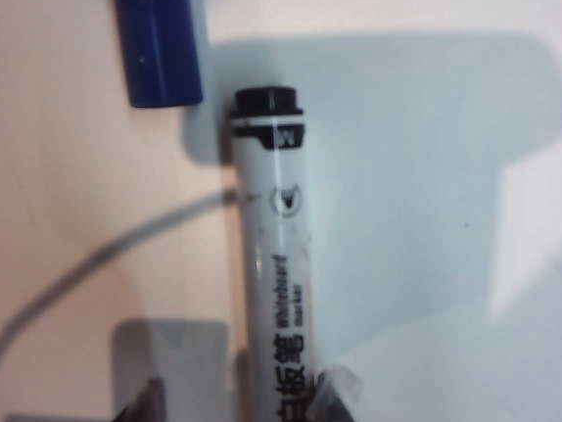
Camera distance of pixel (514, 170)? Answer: Around 10 cm.
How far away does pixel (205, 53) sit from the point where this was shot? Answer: Around 10 cm.
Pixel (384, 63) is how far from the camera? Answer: Around 10 cm.
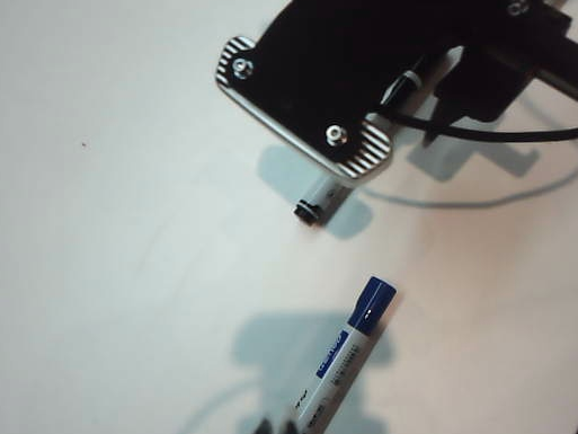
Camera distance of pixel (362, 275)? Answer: Around 30 cm.
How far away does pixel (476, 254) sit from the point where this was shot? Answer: Around 29 cm.
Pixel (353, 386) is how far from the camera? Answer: Around 28 cm.
